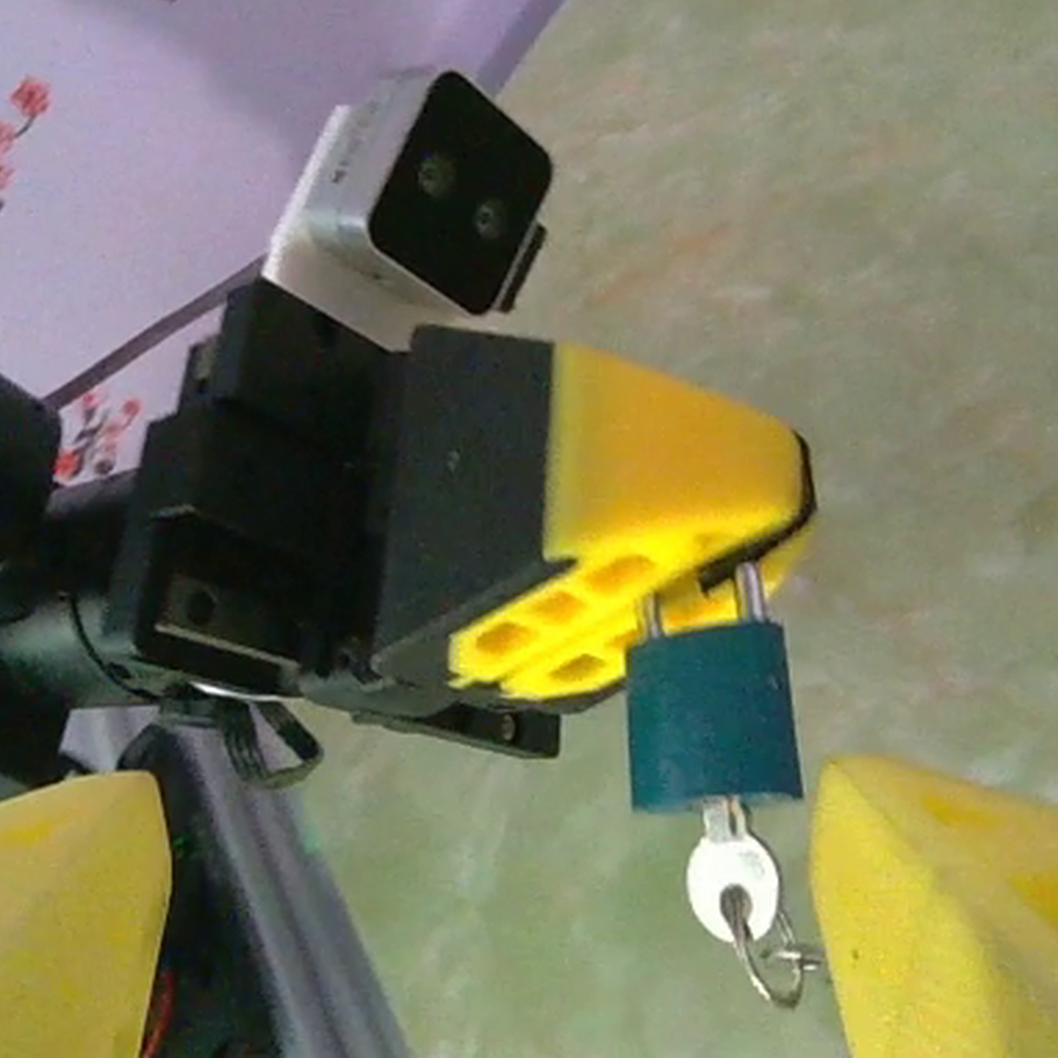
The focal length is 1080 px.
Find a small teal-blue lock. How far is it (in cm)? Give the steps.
Location: (710, 691)
Edges: (631, 696), (788, 681)
Apparent size = sqrt((788 - 631)^2 + (696 - 681)^2) = 158 px
Real size ≈ 2.3 cm
Depth = focal length * real size / apparent size = 1080 * 2.3 / 158 = 15.7 cm
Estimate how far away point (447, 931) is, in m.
0.353
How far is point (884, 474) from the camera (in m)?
0.320
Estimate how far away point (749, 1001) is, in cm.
26.9
